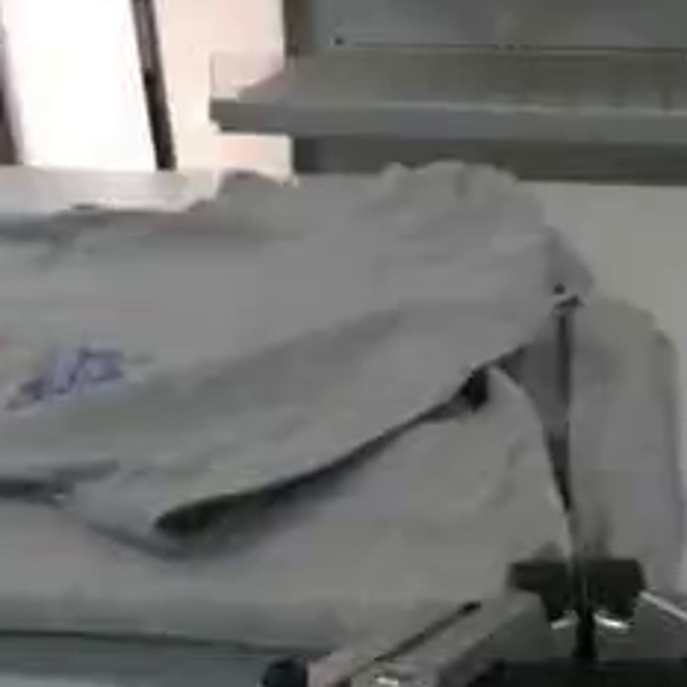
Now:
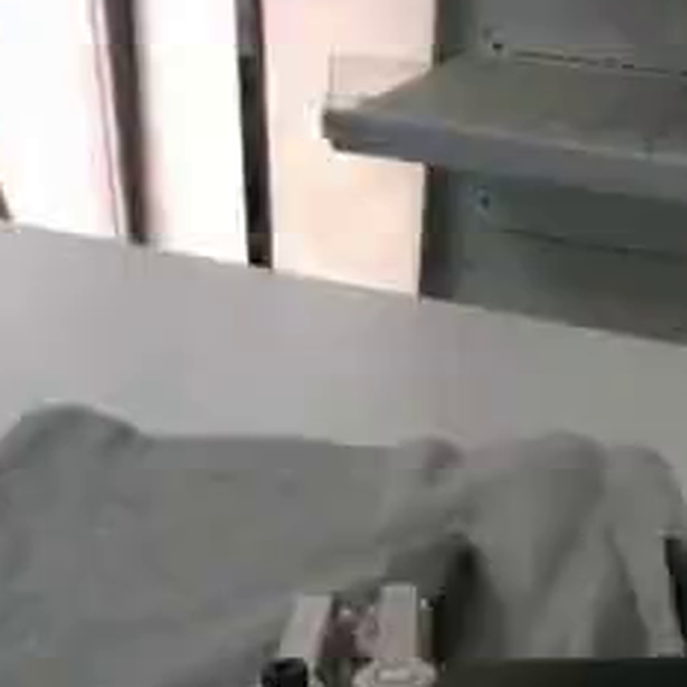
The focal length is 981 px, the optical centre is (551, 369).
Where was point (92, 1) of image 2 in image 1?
out of view
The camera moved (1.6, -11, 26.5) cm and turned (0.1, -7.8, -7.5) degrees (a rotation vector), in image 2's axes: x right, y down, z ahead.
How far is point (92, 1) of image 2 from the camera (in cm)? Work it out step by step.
Match in image 1: out of view, so can't triangulate
Estimated depth: about 164.7 cm
